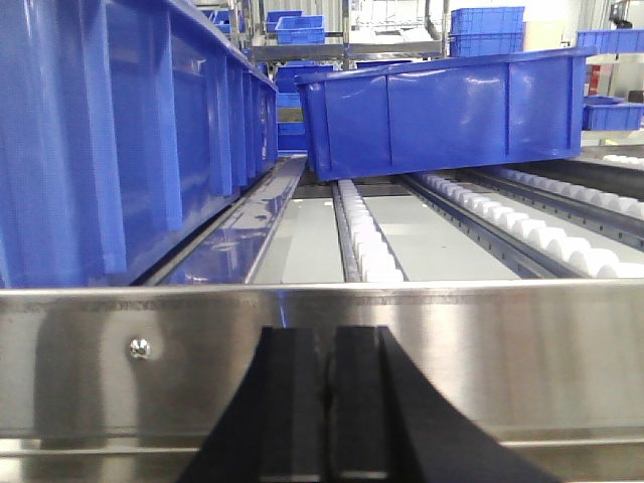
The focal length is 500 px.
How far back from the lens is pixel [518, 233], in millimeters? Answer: 417 millimeters
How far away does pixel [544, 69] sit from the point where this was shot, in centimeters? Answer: 76.9 centimeters
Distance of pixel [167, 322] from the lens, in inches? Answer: 8.1 inches
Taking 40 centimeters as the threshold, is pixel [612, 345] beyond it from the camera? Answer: No
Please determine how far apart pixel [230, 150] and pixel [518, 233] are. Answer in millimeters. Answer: 311 millimeters
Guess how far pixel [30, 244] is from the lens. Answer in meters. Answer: 0.223 meters
